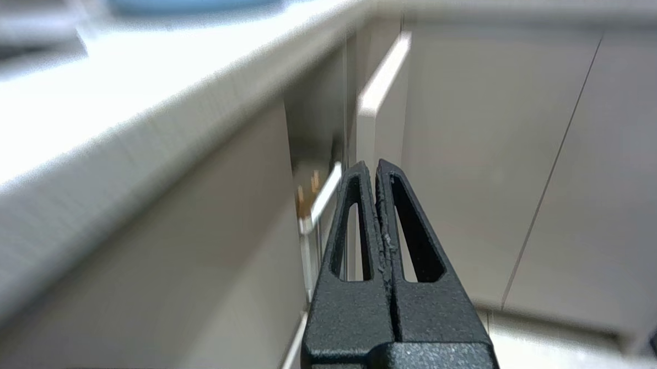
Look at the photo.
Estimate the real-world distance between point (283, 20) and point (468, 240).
~0.70 m
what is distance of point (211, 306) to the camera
~0.29 m
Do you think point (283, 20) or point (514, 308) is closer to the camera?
Point (283, 20)
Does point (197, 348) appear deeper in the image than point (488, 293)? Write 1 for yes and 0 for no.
0
